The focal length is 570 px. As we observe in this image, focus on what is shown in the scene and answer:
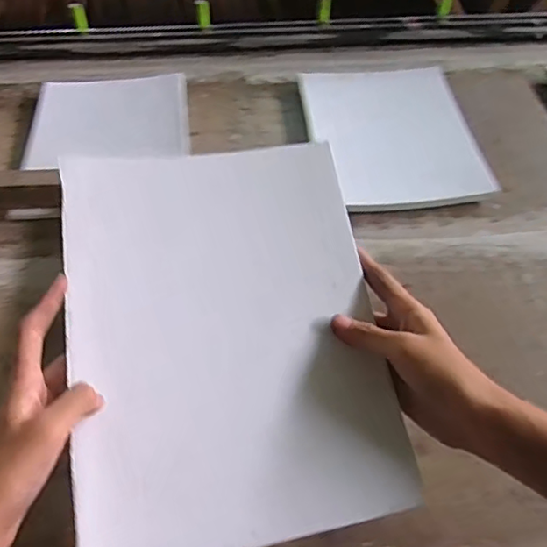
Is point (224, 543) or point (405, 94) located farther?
point (405, 94)

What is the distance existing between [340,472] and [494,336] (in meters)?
0.323

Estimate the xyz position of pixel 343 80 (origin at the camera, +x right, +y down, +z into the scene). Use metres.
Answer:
(0.100, -0.281, 0.833)

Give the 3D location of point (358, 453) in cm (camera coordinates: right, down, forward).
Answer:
(5.3, 11.5, 37.7)

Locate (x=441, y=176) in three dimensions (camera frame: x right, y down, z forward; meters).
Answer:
(0.206, -0.120, 0.723)

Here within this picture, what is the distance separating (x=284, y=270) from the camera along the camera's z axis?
0.412 metres

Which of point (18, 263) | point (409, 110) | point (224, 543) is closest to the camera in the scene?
point (224, 543)

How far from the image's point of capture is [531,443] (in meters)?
0.346

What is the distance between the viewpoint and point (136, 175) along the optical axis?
0.405m

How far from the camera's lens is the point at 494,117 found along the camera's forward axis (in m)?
0.819

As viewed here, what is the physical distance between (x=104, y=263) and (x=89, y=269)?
1.1 cm

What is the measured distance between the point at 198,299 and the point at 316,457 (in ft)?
0.423

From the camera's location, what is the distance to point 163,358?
0.374 meters

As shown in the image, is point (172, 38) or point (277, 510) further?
point (172, 38)

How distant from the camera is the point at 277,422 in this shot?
37.9cm

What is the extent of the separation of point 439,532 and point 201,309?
0.923 ft

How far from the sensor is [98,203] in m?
0.389

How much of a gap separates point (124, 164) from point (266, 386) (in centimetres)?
18.7

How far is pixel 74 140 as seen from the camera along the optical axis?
0.720m

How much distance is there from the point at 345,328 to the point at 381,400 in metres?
0.052

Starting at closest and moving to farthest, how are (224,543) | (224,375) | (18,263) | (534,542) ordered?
(224,543) < (224,375) < (534,542) < (18,263)

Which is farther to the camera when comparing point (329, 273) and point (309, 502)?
point (329, 273)

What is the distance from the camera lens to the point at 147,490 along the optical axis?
33.5cm
